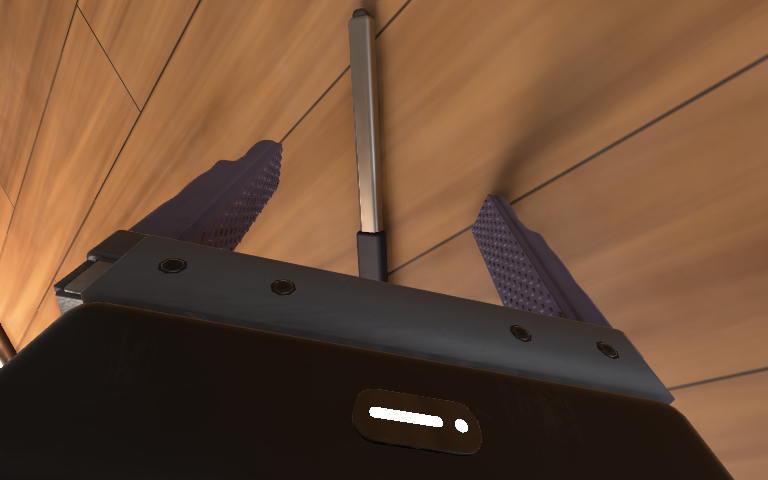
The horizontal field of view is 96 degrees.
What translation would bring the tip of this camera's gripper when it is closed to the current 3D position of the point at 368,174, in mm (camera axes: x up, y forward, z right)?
(14, 29, -9)

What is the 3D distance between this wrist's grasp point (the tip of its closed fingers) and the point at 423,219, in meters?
0.041

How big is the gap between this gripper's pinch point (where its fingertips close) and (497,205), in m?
0.058

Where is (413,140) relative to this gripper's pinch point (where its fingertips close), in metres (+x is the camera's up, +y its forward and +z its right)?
(0.032, 0.020, 0.018)

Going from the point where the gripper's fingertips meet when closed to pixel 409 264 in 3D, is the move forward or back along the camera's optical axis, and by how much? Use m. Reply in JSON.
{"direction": "forward", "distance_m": 0.042}

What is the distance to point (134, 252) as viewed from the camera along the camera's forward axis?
0.066m

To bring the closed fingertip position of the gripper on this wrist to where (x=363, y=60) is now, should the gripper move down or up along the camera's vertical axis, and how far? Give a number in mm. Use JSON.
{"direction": "up", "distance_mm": 75}

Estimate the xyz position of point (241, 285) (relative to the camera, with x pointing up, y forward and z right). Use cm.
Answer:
(-0.9, 6.6, -2.7)

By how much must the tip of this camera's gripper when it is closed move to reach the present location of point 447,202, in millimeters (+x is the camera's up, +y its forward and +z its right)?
(-4, 20, 38)

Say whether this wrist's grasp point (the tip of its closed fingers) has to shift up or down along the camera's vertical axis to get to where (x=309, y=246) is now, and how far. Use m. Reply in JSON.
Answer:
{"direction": "down", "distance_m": 0.031}

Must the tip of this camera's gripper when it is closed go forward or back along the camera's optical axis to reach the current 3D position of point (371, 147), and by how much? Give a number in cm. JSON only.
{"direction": "forward", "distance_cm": 2.4}

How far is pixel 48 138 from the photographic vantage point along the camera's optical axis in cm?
41.4

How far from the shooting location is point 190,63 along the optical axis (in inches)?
10.78

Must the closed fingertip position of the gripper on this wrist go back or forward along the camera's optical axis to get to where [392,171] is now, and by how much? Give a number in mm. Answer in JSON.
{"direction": "forward", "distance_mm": 32}

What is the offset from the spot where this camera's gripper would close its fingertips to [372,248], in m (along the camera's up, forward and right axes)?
(-0.032, 0.038, -0.007)

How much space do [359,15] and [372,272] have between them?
149 millimetres

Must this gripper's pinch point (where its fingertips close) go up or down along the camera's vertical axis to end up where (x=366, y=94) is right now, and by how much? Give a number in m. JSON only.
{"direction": "up", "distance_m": 0.057}

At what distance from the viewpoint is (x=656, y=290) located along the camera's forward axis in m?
0.166
